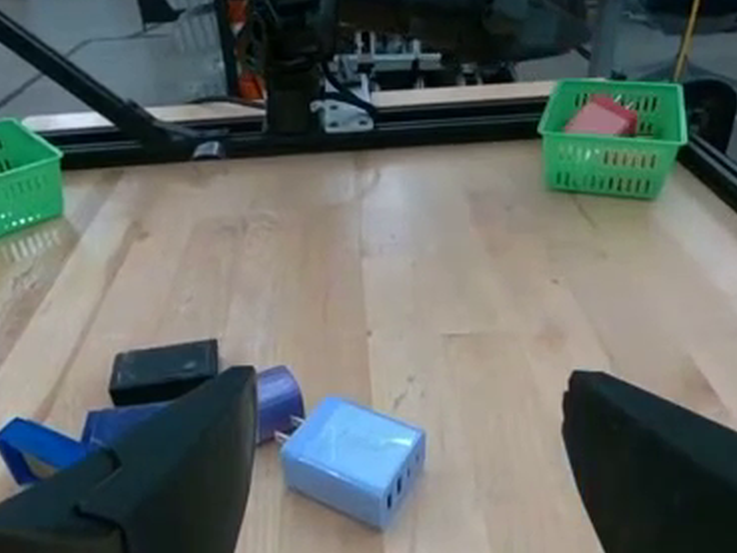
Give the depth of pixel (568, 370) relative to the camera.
37.7 centimeters
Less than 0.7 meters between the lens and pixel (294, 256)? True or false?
true
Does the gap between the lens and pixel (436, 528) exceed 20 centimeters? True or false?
true
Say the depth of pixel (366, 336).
41.1 centimeters
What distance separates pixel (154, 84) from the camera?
316.3 centimeters
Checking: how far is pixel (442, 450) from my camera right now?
33.0 centimeters
